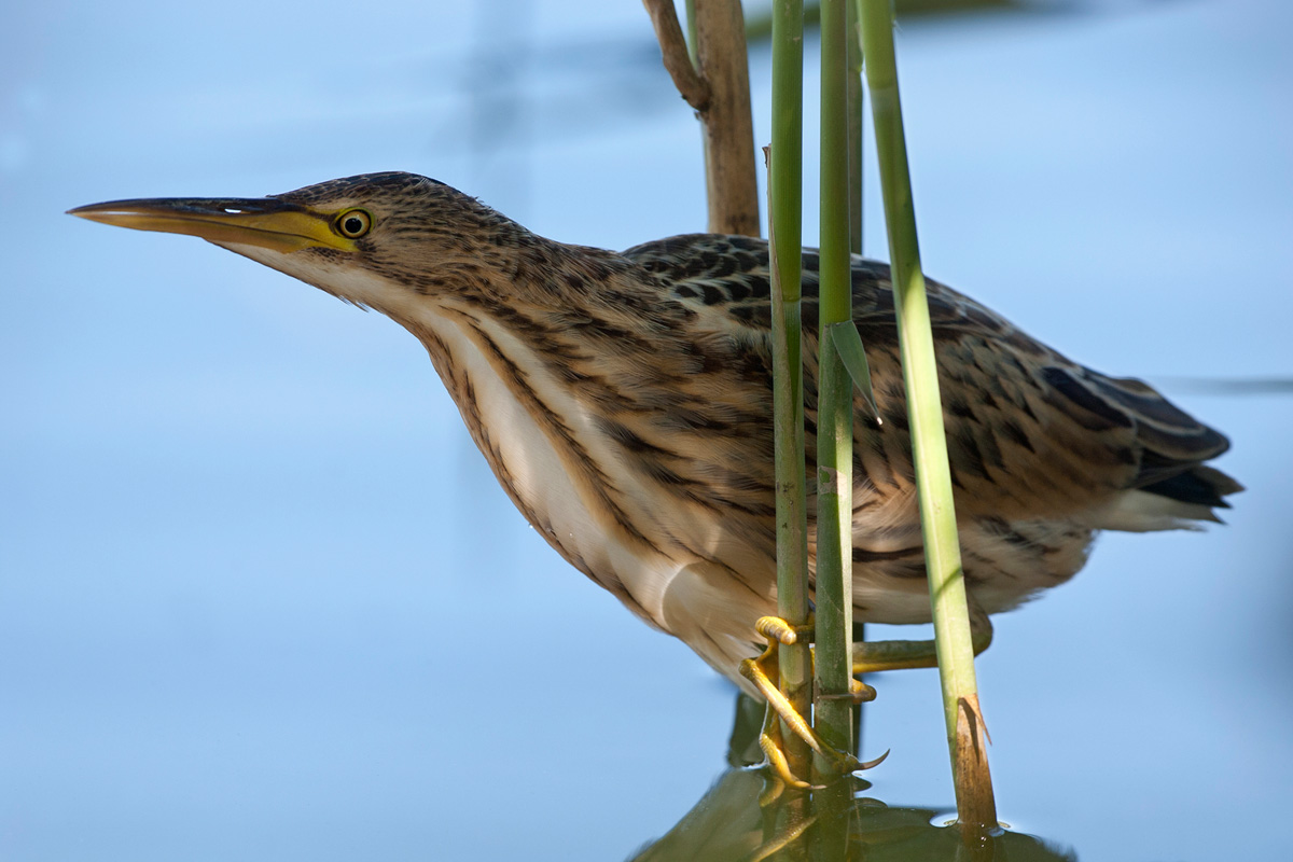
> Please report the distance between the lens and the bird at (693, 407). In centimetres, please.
The bird at (693, 407) sits 47.1 centimetres from the camera.
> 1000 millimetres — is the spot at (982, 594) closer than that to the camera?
Yes.
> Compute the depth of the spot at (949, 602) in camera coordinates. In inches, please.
Relative to the camera, the spot at (949, 602) sits at a depth of 15.8 inches.
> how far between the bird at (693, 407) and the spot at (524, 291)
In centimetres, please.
A straight line from the bird at (693, 407) to the spot at (524, 291) would be 4.8 centimetres long.
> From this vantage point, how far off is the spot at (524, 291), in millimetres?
In this image, the depth of the spot at (524, 291) is roughly 458 millimetres.
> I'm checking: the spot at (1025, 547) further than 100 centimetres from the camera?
No.
